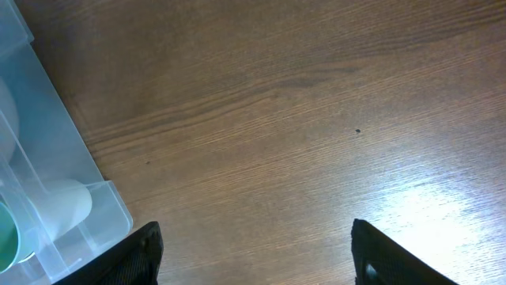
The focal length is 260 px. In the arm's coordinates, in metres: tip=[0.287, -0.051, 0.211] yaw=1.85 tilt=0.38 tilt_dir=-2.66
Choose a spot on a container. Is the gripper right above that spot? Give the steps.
Container: at (44, 153)
Going straight down, the gripper lands at: (265, 159)
Error right in the picture ≈ -0.295 m
Error up in the picture ≈ 0.002 m
Picture right, in the arm's axes = (cos(yaw), sin(yaw)) = (cos(1.85), sin(1.85)) = (-0.276, 0.961)
Picture up, in the arm's axes = (-sin(yaw), cos(yaw)) = (-0.961, -0.276)
Move = error right × picture right + error up × picture up = -0.295 × (-0.276, 0.961) + 0.002 × (-0.961, -0.276) = (0.079, -0.284) m
Target = tip + move = (0.287, -0.051) + (0.079, -0.284) = (0.366, -0.335) m
Distance to move = √(0.079² + (-0.284)²) = 0.295 m
Lined up (within 0.02 m)? 0.295 ≥ 0.02, so no
